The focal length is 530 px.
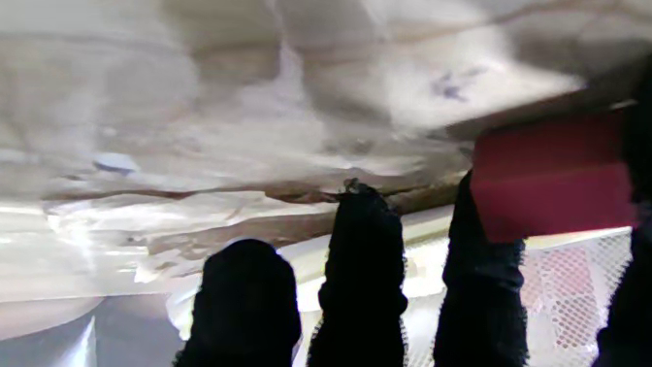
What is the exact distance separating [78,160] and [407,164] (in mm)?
68

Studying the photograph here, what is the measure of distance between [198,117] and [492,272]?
0.234 feet

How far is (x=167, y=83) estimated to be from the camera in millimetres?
78

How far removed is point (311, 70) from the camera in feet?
0.25

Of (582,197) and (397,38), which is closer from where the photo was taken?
(397,38)

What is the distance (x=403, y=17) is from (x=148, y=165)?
2.73 inches

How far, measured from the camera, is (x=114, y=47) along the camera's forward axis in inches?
2.69

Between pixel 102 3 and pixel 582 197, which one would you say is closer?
pixel 102 3

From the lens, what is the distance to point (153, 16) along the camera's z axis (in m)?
0.06

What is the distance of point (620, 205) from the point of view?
0.318 feet

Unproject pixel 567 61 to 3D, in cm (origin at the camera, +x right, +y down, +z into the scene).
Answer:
(3.7, -1.9, 7.7)

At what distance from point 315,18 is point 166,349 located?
0.52 metres

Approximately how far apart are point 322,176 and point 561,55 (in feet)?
0.24

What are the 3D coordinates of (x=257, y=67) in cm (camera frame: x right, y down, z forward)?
(-0.9, -1.6, 7.5)

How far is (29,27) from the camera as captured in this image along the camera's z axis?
0.06 meters

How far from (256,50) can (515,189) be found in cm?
5.8

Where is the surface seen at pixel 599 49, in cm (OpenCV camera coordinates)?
(4.1, -2.0, 7.3)

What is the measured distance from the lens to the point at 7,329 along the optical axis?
17.53 inches

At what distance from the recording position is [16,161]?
10.9cm

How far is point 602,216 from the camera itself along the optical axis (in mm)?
101
